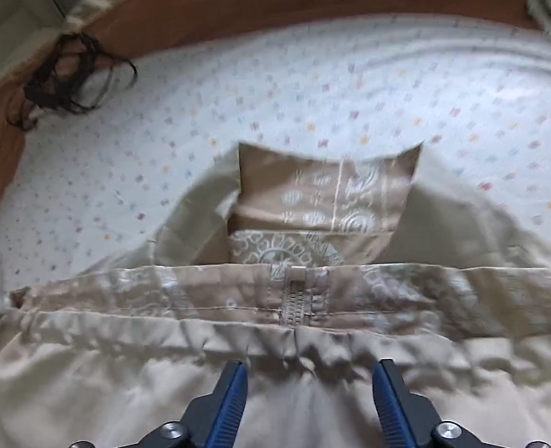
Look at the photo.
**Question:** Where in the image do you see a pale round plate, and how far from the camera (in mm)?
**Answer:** I can't spot any pale round plate.

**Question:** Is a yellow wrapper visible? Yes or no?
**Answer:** No

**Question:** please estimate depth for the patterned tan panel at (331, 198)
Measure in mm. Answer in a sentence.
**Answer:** The depth is 197 mm.

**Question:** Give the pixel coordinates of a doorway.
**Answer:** I don't see a doorway.

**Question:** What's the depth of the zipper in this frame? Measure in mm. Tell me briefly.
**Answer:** Approximately 153 mm.

